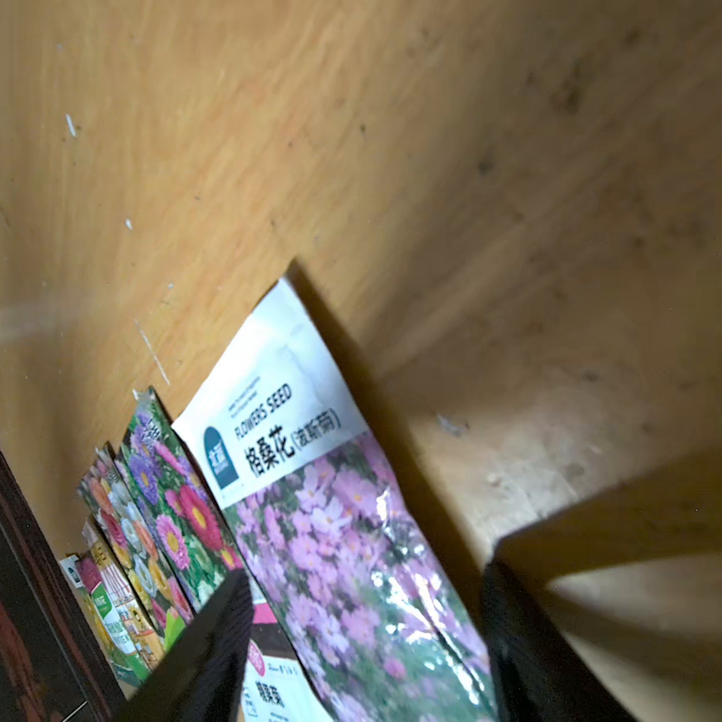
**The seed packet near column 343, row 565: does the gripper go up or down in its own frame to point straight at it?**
down

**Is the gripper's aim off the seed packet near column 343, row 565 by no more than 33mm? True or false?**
true

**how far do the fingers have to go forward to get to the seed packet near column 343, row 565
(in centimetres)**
2.2cm

